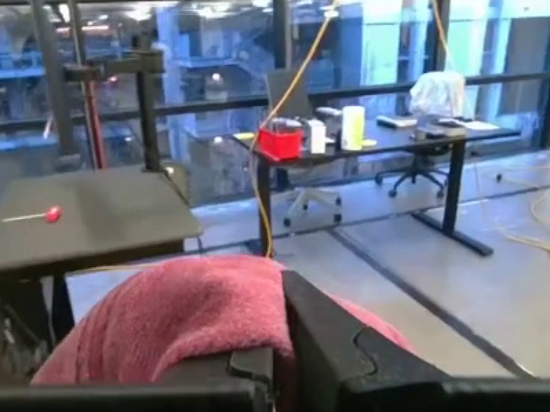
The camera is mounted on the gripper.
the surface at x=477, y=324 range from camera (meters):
2.32
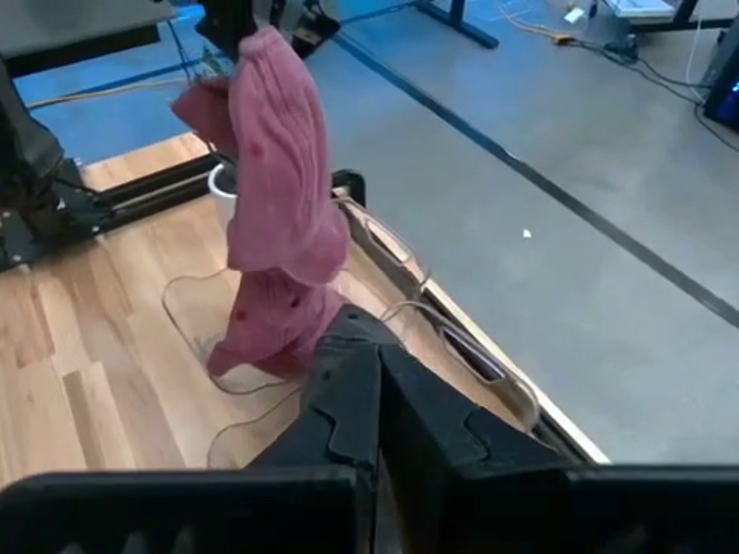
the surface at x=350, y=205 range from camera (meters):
0.74
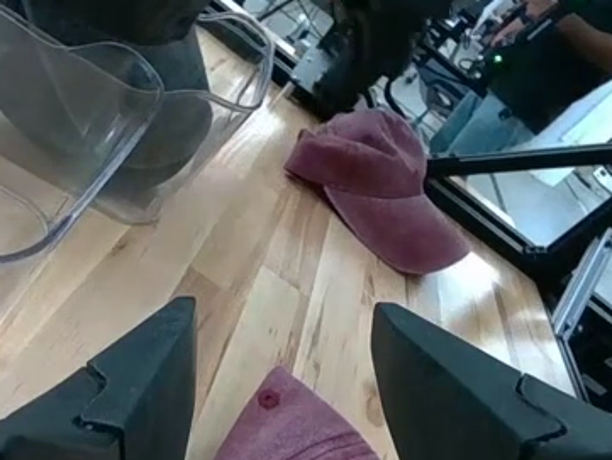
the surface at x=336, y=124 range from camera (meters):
0.54
